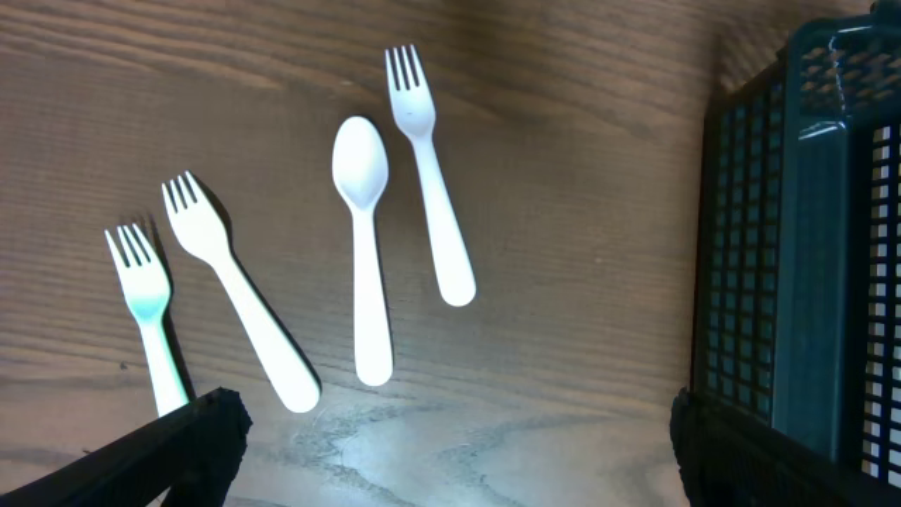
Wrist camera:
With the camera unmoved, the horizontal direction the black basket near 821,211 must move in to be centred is left.
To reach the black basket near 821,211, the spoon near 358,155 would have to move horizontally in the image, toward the right.
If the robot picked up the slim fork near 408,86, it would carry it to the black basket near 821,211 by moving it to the right in the frame.
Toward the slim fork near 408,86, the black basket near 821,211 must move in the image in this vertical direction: up.
